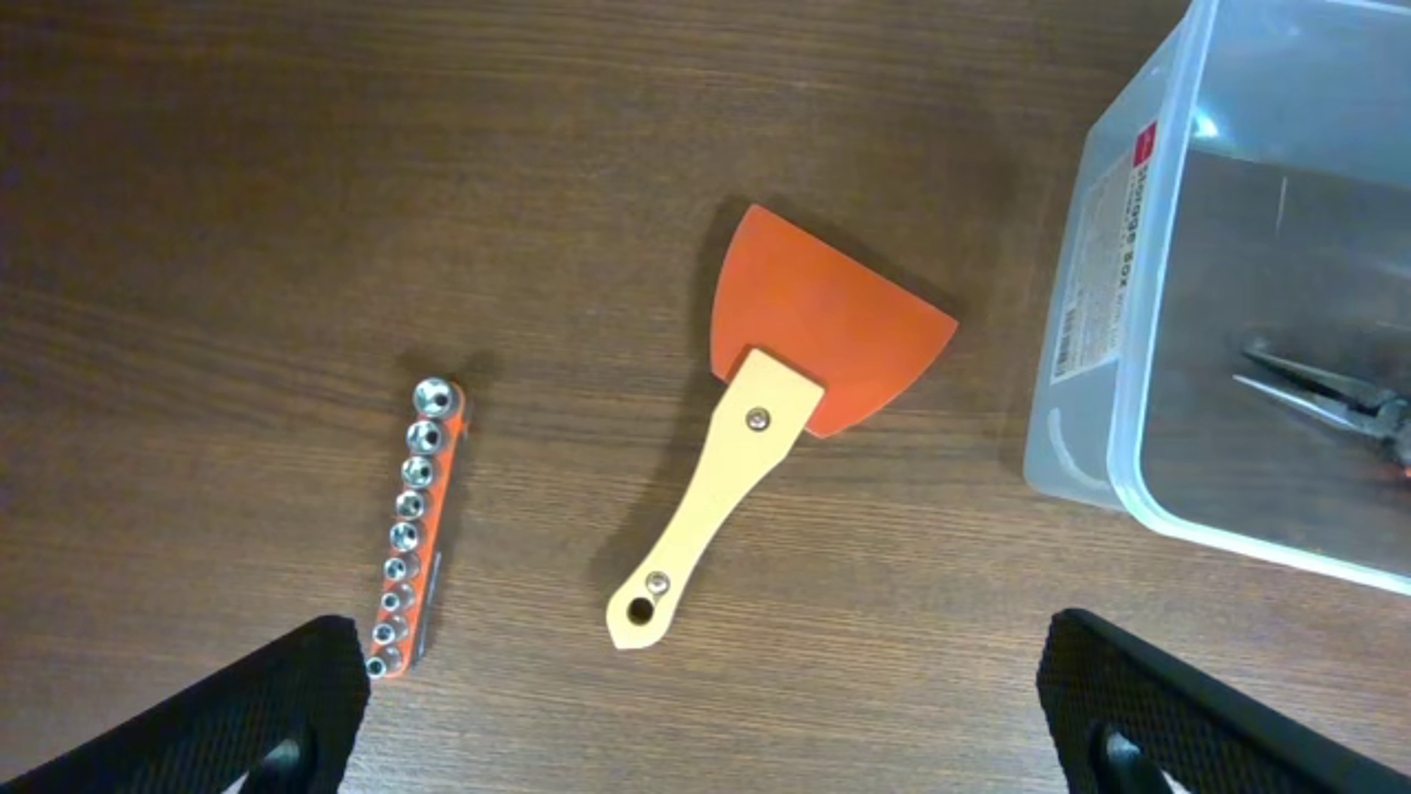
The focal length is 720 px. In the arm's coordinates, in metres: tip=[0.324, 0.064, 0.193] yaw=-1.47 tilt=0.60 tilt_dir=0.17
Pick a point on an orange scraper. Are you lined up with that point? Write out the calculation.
Orange scraper: pixel (777, 409)
Spot straight below the gripper: (728, 551)
Offset right in the picture ≈ 0.020 m
Offset up in the picture ≈ 0.056 m
Picture right, in the arm's axes = (cos(yaw), sin(yaw)) = (cos(-1.47), sin(-1.47)) = (0.101, -0.995)
Picture up, in the arm's axes = (-sin(yaw), cos(yaw)) = (0.995, 0.101)
Move = offset right × picture right + offset up × picture up = 0.020 × (0.101, -0.995) + 0.056 × (0.995, 0.101) = (0.058, -0.014) m
New position = tip + move = (0.324, 0.064) + (0.058, -0.014) = (0.382, 0.050) m
Length of the move = √(0.058² + (-0.014)²) = 0.060 m
Lined up (within 0.02 m)? 0.060 ≥ 0.02, so no
